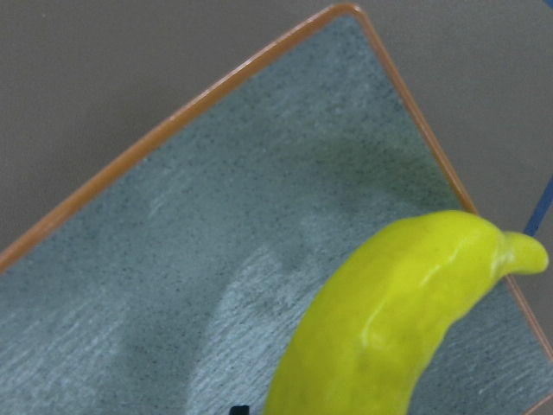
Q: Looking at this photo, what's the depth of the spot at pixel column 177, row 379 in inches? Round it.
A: 7
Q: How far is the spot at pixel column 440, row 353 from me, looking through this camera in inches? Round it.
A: 7
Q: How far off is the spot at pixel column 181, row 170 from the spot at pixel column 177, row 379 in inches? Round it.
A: 4
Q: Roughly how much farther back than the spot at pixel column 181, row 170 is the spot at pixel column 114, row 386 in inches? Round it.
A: 1
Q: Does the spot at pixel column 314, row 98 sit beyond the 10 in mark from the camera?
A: Nope
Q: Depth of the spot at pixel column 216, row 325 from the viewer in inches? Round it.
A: 7
